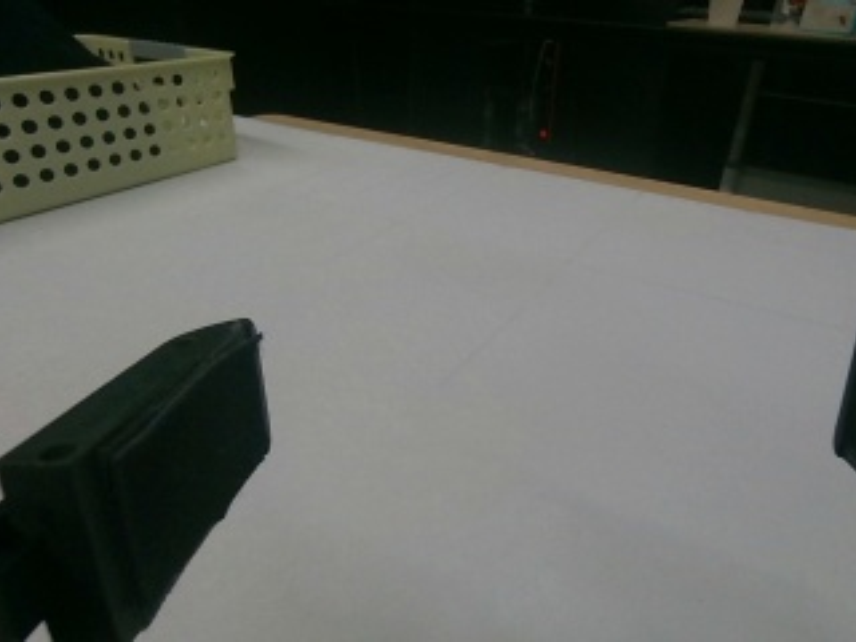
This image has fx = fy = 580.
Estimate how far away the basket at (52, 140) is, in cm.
36.2
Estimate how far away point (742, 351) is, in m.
0.264
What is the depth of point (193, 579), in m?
0.157
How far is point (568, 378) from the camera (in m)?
0.241
